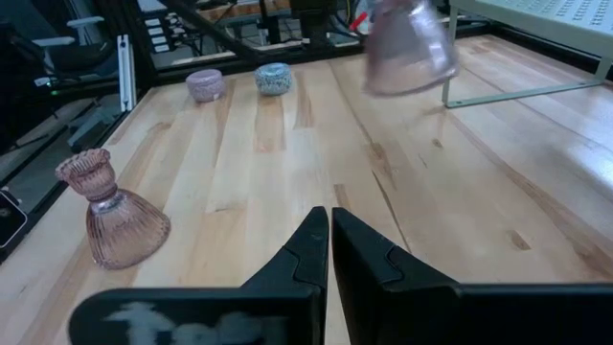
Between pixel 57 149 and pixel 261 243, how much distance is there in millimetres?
2773

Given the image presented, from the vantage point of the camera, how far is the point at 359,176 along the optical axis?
323mm

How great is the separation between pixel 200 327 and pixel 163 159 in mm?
409

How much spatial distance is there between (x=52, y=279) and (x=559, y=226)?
1.385 ft

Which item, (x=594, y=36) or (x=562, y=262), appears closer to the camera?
(x=594, y=36)

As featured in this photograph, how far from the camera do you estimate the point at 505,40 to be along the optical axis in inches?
23.56

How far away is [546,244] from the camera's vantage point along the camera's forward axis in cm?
23.1

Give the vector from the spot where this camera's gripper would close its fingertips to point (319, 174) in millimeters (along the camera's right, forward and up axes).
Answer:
(5, 226, 14)

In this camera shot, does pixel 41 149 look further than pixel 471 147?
Yes

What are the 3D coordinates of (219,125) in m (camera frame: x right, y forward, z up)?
(-0.126, 0.463, 0.068)

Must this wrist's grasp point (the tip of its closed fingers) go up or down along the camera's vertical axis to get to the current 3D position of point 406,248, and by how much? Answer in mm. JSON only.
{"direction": "down", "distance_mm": 43}

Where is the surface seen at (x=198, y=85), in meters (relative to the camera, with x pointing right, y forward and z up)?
(-0.179, 0.524, 0.144)

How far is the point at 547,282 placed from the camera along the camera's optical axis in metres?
0.208

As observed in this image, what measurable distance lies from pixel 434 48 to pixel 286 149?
21.6 centimetres

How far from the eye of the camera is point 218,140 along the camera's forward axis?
425 mm

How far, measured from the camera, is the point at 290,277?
61mm

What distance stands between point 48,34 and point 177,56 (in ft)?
4.376

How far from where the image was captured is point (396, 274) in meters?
0.063

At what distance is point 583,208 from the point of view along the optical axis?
0.831ft

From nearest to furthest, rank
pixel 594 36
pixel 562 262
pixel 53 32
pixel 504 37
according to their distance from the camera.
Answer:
pixel 594 36, pixel 562 262, pixel 504 37, pixel 53 32

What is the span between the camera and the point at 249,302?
3.4cm

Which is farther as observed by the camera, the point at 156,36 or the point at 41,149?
the point at 41,149

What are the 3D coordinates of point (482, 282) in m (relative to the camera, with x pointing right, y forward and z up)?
(0.123, 0.214, -0.077)

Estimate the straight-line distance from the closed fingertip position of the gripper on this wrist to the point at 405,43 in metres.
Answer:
0.156

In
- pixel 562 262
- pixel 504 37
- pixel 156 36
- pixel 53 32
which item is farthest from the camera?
pixel 53 32

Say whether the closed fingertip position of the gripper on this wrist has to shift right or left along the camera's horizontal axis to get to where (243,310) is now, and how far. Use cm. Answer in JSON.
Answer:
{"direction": "left", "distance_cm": 1.7}

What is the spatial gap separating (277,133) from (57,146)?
271.4cm
